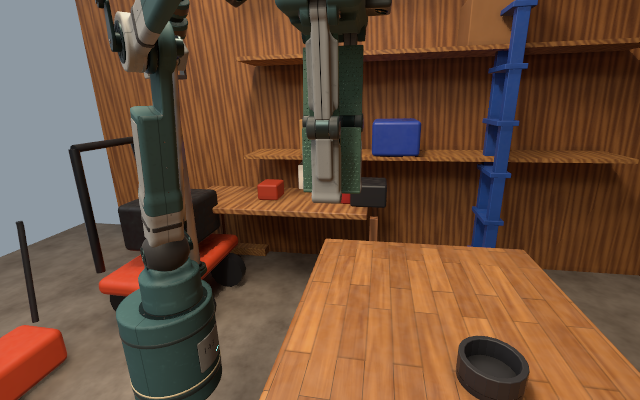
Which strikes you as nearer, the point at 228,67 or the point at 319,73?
the point at 319,73

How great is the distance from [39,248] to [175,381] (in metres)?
3.94

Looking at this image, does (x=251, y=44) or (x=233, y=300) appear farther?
(x=251, y=44)

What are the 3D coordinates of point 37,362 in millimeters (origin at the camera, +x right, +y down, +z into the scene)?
(-1645, 946, 1892)

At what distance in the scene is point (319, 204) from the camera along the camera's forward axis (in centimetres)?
264.0

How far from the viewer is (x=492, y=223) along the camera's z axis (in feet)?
8.03

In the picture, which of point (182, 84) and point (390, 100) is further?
point (182, 84)

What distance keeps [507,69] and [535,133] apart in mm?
919

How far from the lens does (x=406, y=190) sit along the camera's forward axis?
10.225 ft

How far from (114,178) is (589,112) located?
4671 millimetres

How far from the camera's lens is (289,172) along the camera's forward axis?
3.28m

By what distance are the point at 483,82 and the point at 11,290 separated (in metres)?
4.53

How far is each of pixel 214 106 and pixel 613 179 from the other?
3.65 metres

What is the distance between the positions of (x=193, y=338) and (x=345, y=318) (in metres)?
0.50

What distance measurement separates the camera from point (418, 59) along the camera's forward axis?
9.105ft

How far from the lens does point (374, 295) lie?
1251 mm

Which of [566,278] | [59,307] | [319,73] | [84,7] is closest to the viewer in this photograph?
[319,73]

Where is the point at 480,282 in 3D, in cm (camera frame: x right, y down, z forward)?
(65.5, 33.7, 132.5)

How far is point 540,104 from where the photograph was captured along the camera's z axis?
2.71 meters

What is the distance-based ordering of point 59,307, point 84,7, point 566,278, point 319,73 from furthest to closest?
point 84,7
point 566,278
point 59,307
point 319,73

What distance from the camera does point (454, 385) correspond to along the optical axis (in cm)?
85.1

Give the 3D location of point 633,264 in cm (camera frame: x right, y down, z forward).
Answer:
(283.4, 58.3, 293.6)

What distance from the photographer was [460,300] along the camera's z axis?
47.62 inches
